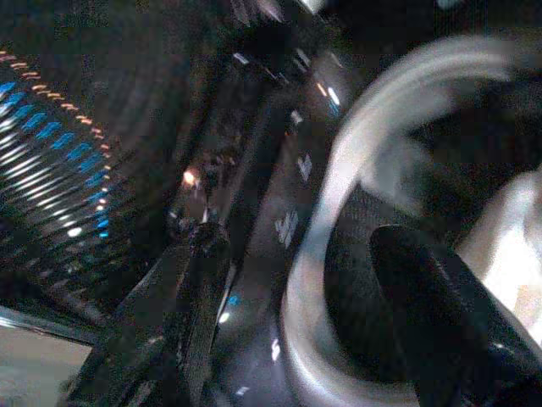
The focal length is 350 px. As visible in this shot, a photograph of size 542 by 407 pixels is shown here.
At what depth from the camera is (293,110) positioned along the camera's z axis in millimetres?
417

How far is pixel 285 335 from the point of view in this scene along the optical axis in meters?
0.42

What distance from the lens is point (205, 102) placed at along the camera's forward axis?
0.41 m

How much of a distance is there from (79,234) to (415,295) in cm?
38.0

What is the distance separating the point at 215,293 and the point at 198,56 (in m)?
0.38

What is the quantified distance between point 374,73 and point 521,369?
1.474ft

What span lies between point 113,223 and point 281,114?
23.0cm

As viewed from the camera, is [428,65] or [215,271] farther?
[428,65]

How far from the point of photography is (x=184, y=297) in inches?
2.59

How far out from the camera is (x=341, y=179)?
1.594 feet

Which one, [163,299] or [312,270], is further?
[312,270]

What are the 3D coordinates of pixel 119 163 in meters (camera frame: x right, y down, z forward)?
(-0.181, -0.049, 0.400)

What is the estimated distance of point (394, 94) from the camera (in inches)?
17.78

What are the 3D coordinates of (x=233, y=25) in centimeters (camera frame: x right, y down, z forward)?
(-4.7, -20.5, 38.9)

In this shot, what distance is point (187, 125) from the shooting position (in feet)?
1.33

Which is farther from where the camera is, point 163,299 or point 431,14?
point 431,14

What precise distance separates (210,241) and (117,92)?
1.292ft

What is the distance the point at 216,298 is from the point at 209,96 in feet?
1.18

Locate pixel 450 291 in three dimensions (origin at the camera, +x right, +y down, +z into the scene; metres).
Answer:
(0.034, 0.017, 0.066)

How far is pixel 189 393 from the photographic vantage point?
6.8cm

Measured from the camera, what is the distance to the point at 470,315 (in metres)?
0.06
